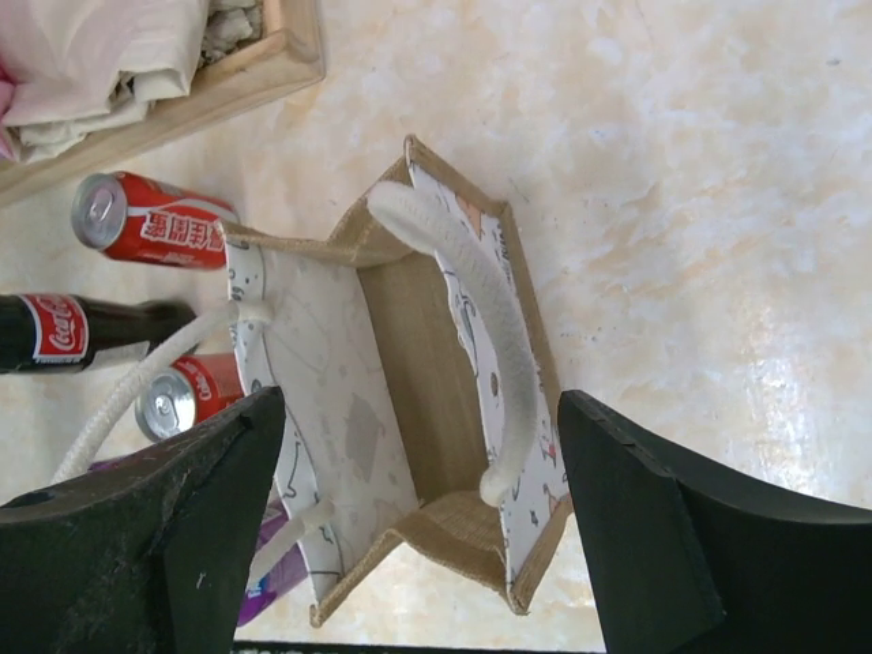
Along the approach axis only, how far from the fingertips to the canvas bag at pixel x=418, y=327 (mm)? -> 185 millimetres
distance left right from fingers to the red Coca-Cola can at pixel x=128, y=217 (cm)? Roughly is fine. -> Left by 21 centimetres
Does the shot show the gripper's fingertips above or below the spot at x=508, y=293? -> Below
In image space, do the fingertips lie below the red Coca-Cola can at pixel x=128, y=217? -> Yes
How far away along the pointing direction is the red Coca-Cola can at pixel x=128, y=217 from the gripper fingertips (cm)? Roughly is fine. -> 22 centimetres
